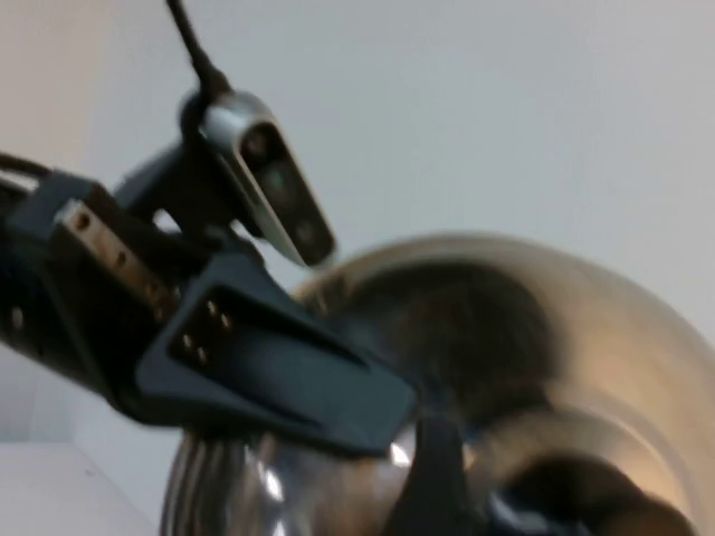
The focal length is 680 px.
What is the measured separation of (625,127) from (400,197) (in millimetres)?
194

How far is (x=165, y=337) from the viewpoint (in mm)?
194

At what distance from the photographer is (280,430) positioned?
0.619 feet

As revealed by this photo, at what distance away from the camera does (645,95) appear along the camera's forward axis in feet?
1.498

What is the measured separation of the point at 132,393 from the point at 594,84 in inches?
15.98

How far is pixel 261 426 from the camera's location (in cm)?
19.1

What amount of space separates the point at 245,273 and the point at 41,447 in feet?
3.338

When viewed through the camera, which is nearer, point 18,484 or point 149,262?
point 149,262

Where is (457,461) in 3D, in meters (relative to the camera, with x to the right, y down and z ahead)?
(0.015, 0.026, 0.099)

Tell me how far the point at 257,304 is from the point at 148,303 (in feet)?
0.115

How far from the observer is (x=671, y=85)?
445mm

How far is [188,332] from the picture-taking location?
0.192 metres

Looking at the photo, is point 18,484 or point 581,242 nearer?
point 581,242

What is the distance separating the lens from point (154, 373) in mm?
193

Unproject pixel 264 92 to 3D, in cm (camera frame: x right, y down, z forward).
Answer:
(-9.9, -20.7, 73.7)

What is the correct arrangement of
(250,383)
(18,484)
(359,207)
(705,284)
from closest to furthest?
(250,383), (705,284), (359,207), (18,484)

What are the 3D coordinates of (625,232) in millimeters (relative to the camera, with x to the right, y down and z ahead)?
(179, -33, 453)

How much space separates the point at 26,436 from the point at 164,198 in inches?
43.41

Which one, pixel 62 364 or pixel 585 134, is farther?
pixel 585 134

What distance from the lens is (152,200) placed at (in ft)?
0.712

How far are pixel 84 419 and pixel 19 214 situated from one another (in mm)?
964

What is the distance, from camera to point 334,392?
7.43 inches

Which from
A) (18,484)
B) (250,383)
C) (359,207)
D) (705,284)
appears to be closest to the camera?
(250,383)
